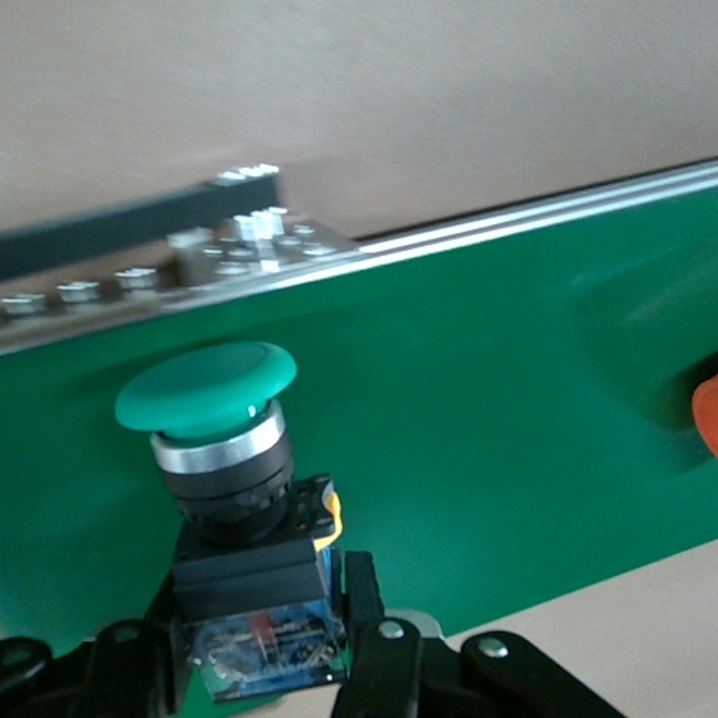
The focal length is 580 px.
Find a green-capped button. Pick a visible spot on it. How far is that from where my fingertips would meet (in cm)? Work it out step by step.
Where the fingertips would meet: pixel (274, 584), depth ≈ 16.4 cm
Green-capped button: pixel (205, 391), depth ≈ 12.1 cm
Ahead = object depth − fingertip depth = 12.1 − 16.4 = -4.3 cm
Right of the fingertips ≈ -1.2 cm
Down from the fingertips ≈ -5.7 cm
Distance = √(ahead² + right² + down²) = √((-4.3)² + (-1.2)² + (-5.7)²) = 7.2 cm
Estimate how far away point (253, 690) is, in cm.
13.3
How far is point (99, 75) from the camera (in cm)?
18.6
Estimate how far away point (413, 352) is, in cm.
17.0
